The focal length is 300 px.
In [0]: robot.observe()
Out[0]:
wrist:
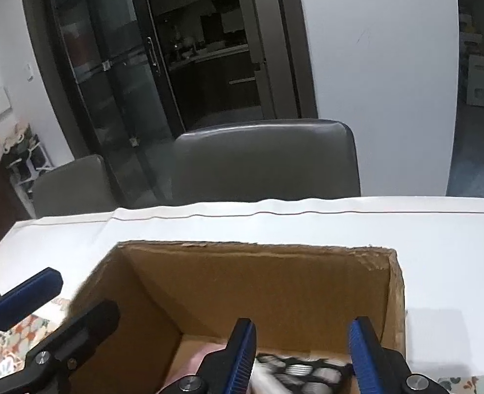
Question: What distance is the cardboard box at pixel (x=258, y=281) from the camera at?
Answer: From where the picture was taken, the cardboard box at pixel (x=258, y=281) is about 8.5 inches away.

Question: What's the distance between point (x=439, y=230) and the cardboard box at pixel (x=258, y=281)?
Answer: In the real scene, point (x=439, y=230) and the cardboard box at pixel (x=258, y=281) are separated by 11.4 inches, point to point.

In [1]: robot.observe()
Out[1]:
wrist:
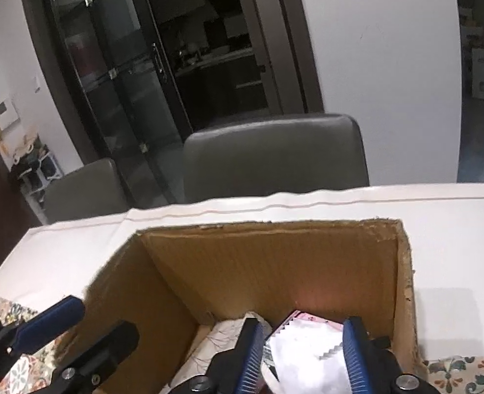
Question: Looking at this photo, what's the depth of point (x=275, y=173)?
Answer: Point (x=275, y=173) is at a depth of 21.0 inches.

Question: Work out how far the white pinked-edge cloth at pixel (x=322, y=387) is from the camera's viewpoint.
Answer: The distance between the camera and the white pinked-edge cloth at pixel (x=322, y=387) comes out to 6.6 inches.

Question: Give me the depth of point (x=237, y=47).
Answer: Point (x=237, y=47) appears at a camera distance of 126.1 inches.

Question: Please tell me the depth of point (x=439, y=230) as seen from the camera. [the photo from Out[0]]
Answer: The depth of point (x=439, y=230) is 13.7 inches.

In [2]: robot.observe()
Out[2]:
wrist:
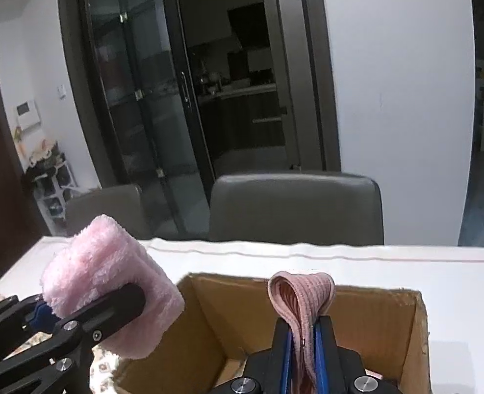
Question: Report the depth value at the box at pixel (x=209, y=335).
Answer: The estimated depth of the box at pixel (x=209, y=335) from the camera is 12.7 inches.

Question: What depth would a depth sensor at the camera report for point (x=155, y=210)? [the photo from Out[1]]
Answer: The distance between the camera and point (x=155, y=210) comes out to 24.3 inches.

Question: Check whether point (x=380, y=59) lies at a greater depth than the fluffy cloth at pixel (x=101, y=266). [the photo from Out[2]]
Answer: Yes

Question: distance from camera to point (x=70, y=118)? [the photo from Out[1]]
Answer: The range from the camera to point (x=70, y=118) is 66.9 inches.

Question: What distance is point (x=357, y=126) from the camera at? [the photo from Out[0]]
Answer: Point (x=357, y=126) lies at roughly 46.2 inches from the camera.

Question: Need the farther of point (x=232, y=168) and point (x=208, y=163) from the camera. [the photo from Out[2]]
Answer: From the camera's viewpoint, the farther of point (x=232, y=168) and point (x=208, y=163) is point (x=232, y=168).

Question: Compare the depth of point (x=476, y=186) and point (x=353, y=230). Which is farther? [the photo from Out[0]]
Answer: Between point (x=353, y=230) and point (x=476, y=186), the one that lies farther from the camera is point (x=476, y=186).

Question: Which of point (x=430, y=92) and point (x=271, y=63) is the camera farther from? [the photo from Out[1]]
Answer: Checking point (x=430, y=92) against point (x=271, y=63), the farther from the camera turns out to be point (x=271, y=63).

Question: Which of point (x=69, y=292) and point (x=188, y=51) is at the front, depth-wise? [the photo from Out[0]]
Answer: Point (x=69, y=292) and point (x=188, y=51) differ in depth, and the closer of them is point (x=69, y=292).

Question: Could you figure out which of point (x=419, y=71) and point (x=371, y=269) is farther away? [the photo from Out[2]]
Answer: Between point (x=371, y=269) and point (x=419, y=71), the one that lies farther from the camera is point (x=419, y=71).

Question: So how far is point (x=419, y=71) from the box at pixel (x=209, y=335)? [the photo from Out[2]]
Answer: The box at pixel (x=209, y=335) lies at a distance from point (x=419, y=71) of about 45.5 inches.

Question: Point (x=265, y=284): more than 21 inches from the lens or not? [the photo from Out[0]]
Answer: No

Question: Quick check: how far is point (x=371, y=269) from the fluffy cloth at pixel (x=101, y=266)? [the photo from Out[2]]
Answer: Going straight from point (x=371, y=269) to the fluffy cloth at pixel (x=101, y=266) covers 16.7 inches.

